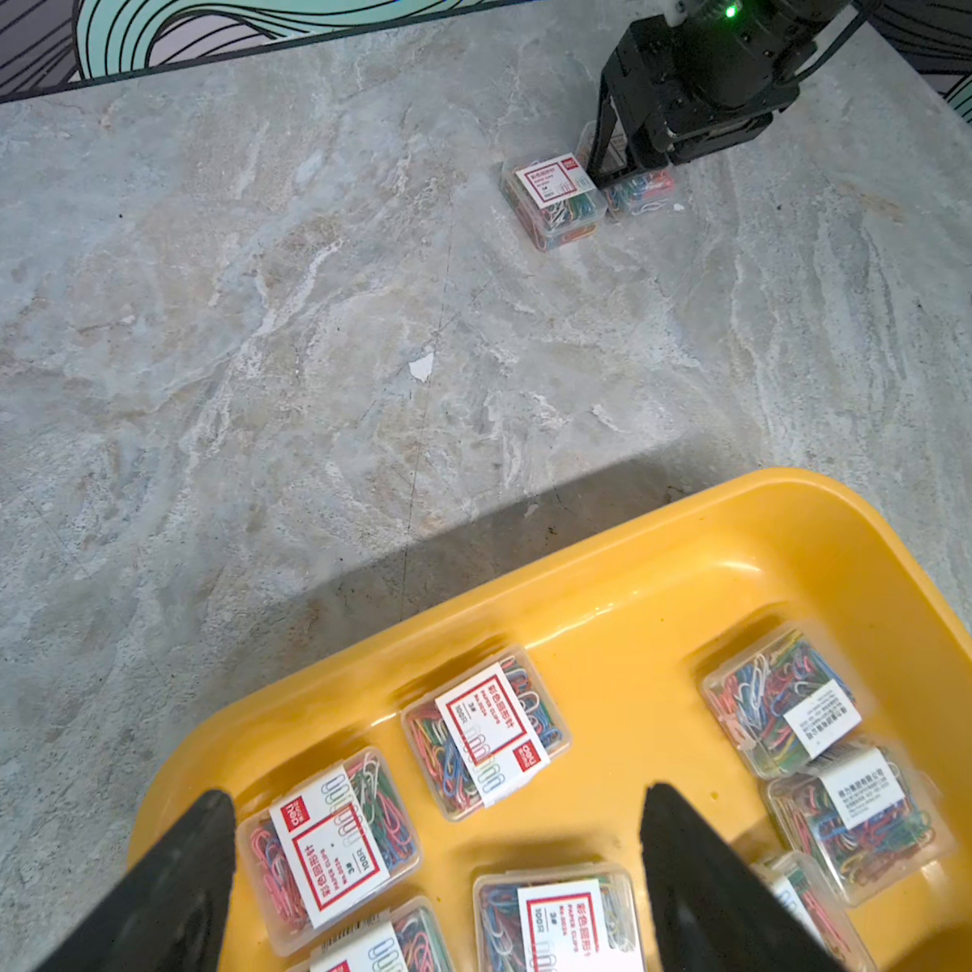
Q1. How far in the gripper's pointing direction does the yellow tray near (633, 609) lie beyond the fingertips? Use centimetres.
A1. 18.1 centimetres

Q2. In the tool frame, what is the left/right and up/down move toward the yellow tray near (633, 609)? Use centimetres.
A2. 10.9 centimetres to the right, 10.1 centimetres down

